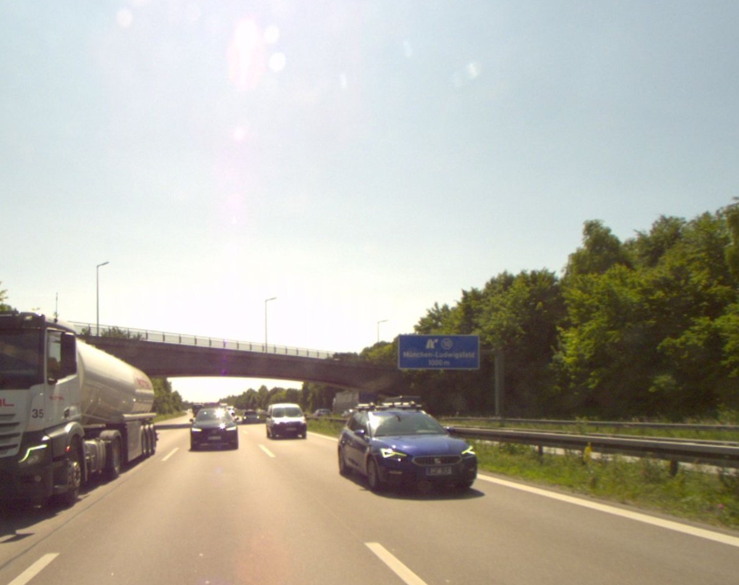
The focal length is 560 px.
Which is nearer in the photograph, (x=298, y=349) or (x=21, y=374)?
(x=21, y=374)

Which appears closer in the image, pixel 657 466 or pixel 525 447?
pixel 657 466

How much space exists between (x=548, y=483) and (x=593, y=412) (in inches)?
1613

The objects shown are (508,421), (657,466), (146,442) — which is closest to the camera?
(657,466)

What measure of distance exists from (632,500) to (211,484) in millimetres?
7755

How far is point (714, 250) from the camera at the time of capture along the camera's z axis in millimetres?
49959

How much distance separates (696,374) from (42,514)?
137ft

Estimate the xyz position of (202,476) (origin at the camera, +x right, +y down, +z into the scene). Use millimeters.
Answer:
(-4111, 4450, 12871)

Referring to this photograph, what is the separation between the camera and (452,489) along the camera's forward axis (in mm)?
10915

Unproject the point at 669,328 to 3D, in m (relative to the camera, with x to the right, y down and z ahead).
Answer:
(19.50, 3.16, 45.70)

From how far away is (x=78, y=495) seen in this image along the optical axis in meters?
8.43

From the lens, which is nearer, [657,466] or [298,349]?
[657,466]

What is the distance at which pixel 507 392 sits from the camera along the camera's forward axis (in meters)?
62.7

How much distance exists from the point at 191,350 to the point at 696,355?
1550 inches

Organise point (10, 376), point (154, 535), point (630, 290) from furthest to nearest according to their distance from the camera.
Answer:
point (630, 290)
point (10, 376)
point (154, 535)

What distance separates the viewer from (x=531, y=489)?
36.6 ft

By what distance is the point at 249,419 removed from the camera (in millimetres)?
61010

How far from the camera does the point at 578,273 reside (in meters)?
63.1

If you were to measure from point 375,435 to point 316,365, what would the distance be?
60.1 m

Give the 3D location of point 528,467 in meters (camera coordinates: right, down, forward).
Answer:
(3.49, 4.07, 13.75)

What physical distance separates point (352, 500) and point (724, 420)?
34.7m

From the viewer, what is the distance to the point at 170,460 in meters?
17.2

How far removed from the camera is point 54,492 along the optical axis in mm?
7389
